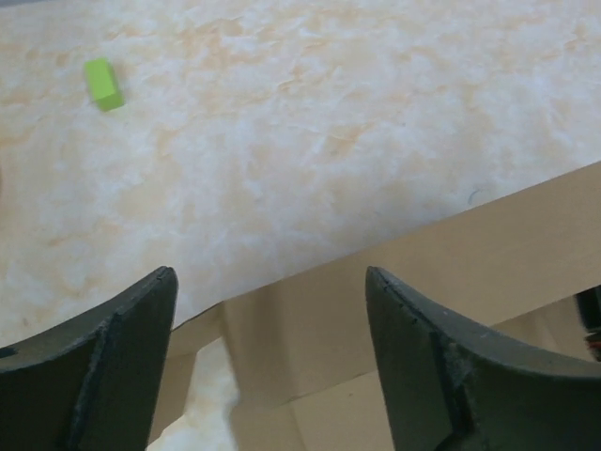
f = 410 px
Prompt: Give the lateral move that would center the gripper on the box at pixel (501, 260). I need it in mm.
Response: right 124

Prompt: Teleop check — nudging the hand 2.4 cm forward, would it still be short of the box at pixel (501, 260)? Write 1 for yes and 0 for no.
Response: 1

